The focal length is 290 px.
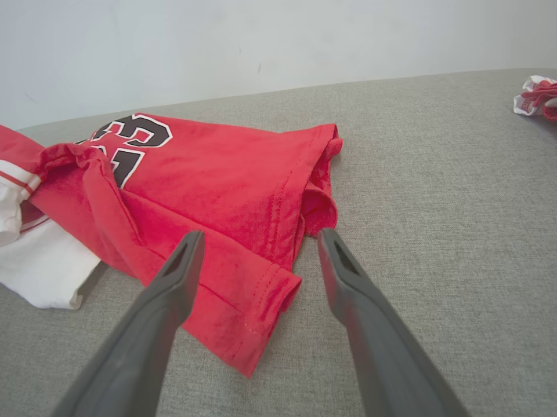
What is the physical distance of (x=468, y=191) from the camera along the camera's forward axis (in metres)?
0.20

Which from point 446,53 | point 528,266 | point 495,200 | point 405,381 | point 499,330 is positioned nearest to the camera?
point 405,381

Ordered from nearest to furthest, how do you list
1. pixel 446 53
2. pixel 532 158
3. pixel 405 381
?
pixel 405 381 → pixel 532 158 → pixel 446 53

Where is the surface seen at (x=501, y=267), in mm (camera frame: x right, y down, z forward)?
(128, 34, 159)

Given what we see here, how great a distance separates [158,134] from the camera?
0.26 metres

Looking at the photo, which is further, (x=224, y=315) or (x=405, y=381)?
(x=224, y=315)

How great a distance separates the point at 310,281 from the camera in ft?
0.55

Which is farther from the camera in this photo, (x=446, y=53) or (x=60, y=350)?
(x=446, y=53)

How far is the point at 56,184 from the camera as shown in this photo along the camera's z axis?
0.23m

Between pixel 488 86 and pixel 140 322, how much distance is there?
0.42m

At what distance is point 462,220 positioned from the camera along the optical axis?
7.28 inches

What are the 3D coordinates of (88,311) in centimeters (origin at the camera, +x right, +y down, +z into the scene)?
(-12.7, 6.9, 17.8)

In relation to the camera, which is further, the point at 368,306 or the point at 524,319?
the point at 524,319

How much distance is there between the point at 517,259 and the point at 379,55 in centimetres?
49.4

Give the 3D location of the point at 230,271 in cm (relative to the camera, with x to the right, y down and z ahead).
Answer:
(-2.6, 3.4, 15.1)

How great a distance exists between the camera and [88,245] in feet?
0.64

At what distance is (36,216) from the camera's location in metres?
0.22

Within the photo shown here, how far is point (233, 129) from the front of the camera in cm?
27.0

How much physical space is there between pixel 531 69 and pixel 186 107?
48.5 centimetres

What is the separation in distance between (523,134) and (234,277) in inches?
10.75

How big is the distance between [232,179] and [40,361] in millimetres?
169

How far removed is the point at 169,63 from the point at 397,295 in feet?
2.06

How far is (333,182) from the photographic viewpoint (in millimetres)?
227
